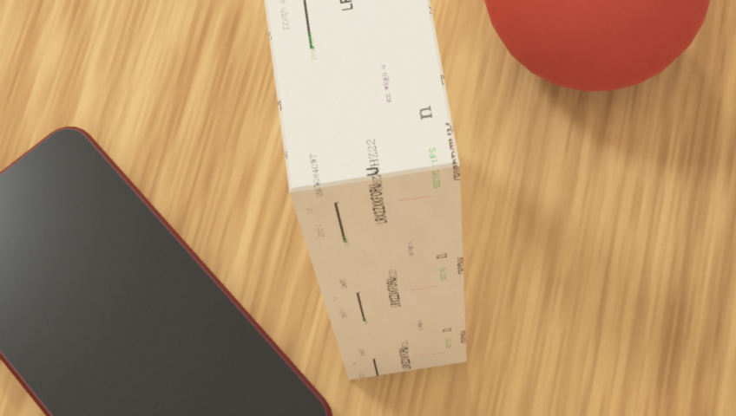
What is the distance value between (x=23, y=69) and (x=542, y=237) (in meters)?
0.211

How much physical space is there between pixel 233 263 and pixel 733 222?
18.1 centimetres

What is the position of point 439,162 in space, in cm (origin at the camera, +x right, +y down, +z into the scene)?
(1.7, -1.1, 35.5)

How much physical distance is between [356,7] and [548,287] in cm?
18.3

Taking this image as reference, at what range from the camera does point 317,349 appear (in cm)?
52.1

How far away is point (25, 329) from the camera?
52.3 cm

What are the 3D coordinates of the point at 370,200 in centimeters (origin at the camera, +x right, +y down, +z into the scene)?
(0.1, -0.2, 36.7)

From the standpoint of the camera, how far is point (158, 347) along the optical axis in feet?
1.695

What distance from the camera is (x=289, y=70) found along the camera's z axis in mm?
367

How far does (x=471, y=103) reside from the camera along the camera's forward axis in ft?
1.812

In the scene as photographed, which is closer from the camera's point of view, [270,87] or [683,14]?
[683,14]

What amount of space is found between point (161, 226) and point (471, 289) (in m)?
0.114

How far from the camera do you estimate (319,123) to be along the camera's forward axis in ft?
1.184

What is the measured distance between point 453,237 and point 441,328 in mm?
80

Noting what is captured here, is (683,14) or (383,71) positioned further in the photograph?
(683,14)

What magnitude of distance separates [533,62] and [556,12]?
0.027 metres

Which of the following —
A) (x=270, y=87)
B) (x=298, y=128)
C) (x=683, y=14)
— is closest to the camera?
(x=298, y=128)

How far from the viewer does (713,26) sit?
1.827 ft

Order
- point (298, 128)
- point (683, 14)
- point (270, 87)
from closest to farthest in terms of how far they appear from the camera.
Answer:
point (298, 128) → point (683, 14) → point (270, 87)

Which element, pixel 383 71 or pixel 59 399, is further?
pixel 59 399

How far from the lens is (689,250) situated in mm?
525

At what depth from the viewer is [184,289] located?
20.63 inches

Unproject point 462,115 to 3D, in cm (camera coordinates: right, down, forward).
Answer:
(3.5, -3.5, 55.1)
